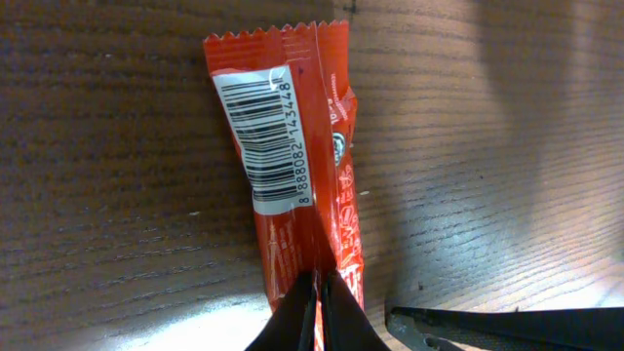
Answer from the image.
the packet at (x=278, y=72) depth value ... 7 centimetres
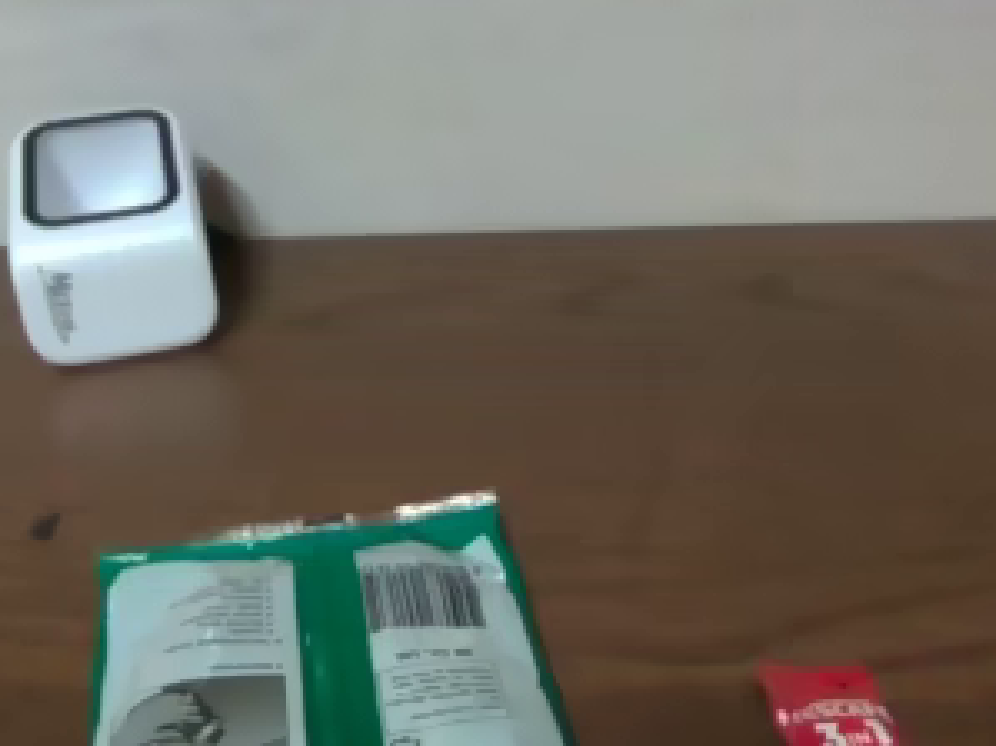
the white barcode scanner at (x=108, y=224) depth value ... 49 centimetres
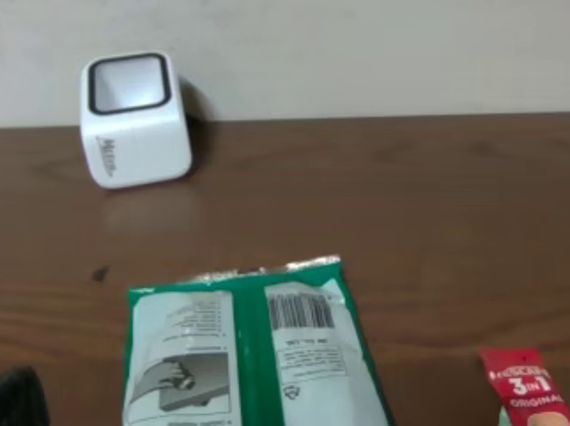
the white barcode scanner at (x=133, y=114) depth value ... 49 centimetres
